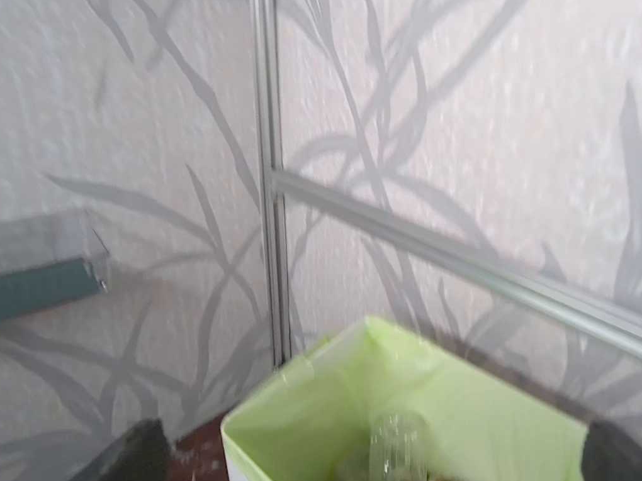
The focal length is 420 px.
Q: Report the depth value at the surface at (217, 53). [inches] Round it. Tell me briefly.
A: About 27 inches from the camera.
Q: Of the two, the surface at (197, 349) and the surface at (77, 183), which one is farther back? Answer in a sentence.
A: The surface at (197, 349) sits farther back.
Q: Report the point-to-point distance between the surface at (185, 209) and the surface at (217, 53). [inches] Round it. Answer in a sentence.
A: I'd say 10 inches.
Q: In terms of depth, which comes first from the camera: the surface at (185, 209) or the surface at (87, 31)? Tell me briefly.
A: Should be the surface at (87, 31).
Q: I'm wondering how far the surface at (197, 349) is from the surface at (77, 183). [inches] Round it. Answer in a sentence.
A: My estimate is 14 inches.
